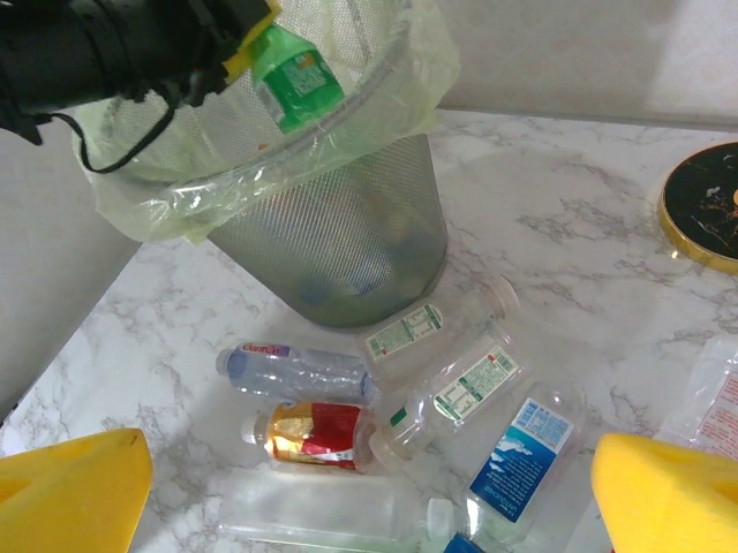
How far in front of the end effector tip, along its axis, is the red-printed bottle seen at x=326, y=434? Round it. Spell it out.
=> twenty-four centimetres
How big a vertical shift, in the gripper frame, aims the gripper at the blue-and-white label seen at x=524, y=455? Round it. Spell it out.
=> twenty centimetres down
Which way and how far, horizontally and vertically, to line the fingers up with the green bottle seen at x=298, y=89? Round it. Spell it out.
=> six centimetres to the left; six centimetres up
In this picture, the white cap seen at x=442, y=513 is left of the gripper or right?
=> right
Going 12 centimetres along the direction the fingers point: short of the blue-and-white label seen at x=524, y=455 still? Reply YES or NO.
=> YES
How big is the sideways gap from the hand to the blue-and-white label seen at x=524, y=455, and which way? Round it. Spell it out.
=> twelve centimetres to the right
